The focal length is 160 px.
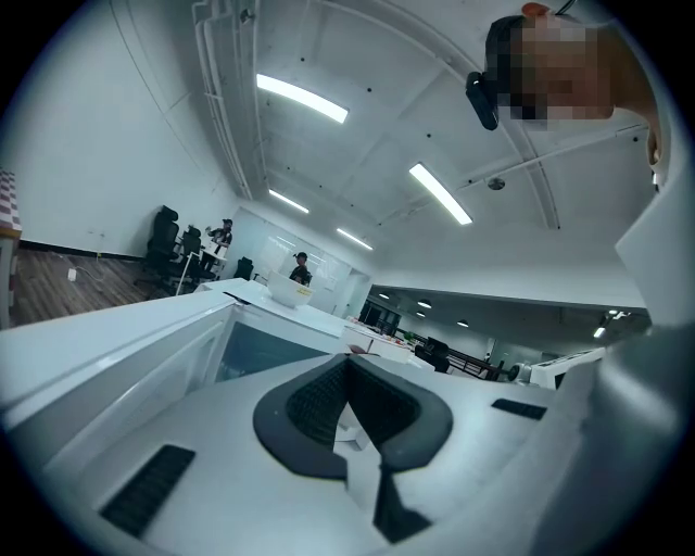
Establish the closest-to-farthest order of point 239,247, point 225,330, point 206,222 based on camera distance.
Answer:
point 225,330
point 206,222
point 239,247

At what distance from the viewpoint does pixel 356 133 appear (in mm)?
2364

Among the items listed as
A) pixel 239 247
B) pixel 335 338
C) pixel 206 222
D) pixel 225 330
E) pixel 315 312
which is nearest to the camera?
pixel 225 330

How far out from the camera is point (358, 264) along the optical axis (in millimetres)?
5787

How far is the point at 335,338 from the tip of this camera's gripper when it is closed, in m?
0.15

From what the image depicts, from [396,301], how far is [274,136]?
244.41 inches

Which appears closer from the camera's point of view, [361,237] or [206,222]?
[206,222]

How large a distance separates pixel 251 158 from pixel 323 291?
4.55 metres

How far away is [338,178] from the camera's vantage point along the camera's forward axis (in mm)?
3801

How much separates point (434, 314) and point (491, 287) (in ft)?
12.79

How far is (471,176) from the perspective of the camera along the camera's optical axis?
2.07m

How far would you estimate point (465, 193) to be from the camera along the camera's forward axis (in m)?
2.43

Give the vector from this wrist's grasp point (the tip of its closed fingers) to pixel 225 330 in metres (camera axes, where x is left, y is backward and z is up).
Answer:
(0.167, -0.071, -0.019)

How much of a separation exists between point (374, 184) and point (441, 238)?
214.3 centimetres

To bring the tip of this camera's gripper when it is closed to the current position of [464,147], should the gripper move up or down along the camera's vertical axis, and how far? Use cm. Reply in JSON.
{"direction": "up", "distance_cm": 191.6}

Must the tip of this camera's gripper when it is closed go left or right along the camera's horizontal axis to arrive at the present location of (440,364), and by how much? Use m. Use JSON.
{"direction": "right", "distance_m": 1.048}

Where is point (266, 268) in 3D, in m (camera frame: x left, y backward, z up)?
(2.518, -4.874, 0.203)

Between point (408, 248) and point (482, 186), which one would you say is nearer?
point (482, 186)

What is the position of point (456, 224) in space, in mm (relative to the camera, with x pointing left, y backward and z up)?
(-2540, -3293, 1179)

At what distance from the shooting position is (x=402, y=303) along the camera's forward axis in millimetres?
5845

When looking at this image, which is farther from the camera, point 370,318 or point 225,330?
point 370,318

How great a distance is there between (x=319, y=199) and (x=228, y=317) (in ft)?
16.96

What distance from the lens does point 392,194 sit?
354.5 centimetres

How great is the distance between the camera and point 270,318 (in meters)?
0.21

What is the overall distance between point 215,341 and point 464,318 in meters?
7.43

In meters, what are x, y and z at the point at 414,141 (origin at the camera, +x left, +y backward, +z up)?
(-1.074, -2.073, 2.123)

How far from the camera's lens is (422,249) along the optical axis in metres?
4.20
